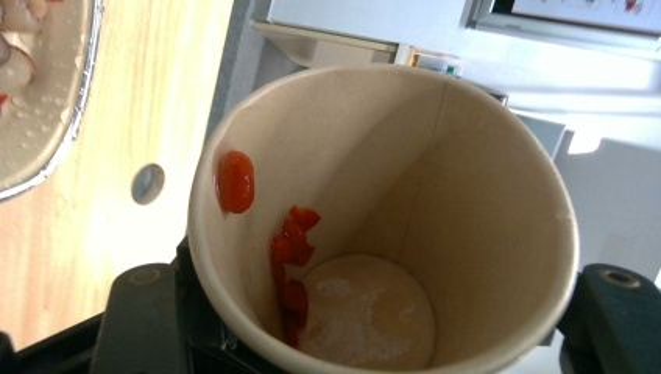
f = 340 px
Question: So how far away from us is point 47,169 in this picture? No need to be exact. Write numbers in words.
Answer: fifteen centimetres

Question: Depth difference? the paper cup @ 382,218 vs. point 172,278. No need to be exact. Write numbers in words.
Answer: ten centimetres

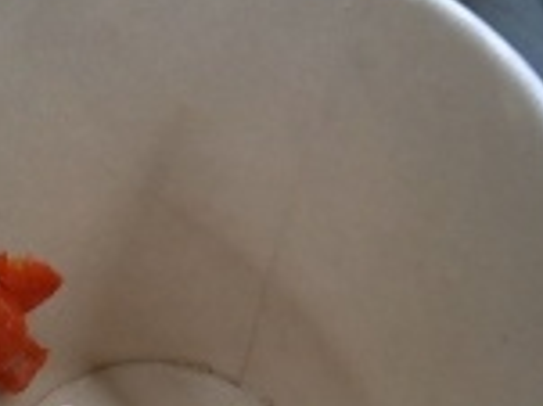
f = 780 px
Question: So how far away from us is point 347,19 in this picture? No need to be exact. Write numbers in words.
Answer: ten centimetres

Question: Depth difference? the paper cup @ 206,278 vs. point 160,77. No need to be exact. Write numbers in words.
Answer: four centimetres

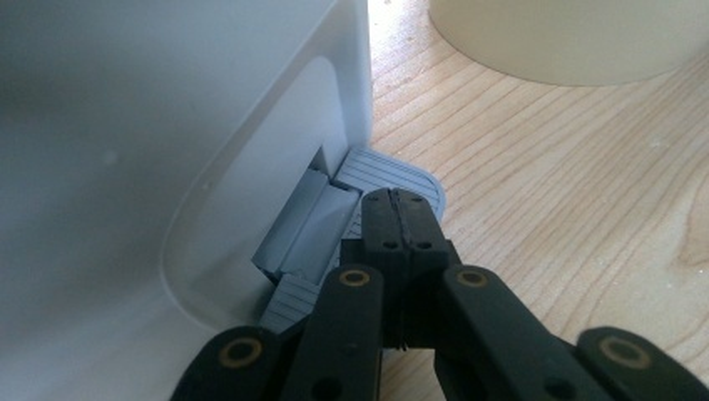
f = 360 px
Question: So how far away from us is the grey ribbed pedal @ 392,176 in this picture? No need to be exact. Write numbers in words.
Answer: twelve centimetres

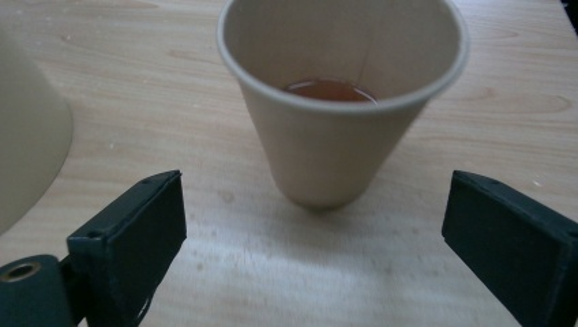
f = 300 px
Question: So how far away from us is point 289,72 in this picture? No need to be exact. Write numbers in words.
Answer: fourteen centimetres

